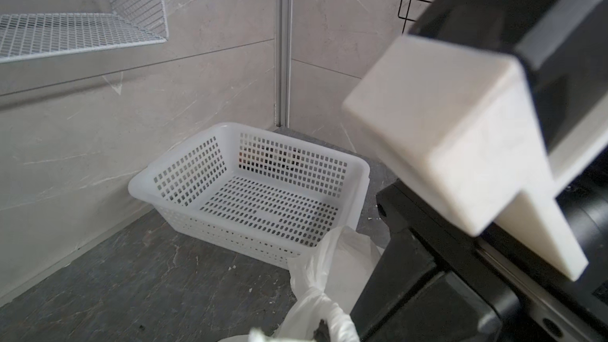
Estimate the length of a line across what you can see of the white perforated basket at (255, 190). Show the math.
Actual size ≈ 25.0 cm
Edges: (228, 248), (266, 130)
Apparent size = √((266 − 228)² + (248 − 130)²) = 124 px
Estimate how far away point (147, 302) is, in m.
0.380
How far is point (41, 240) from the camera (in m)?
0.399
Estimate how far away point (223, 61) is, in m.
0.618
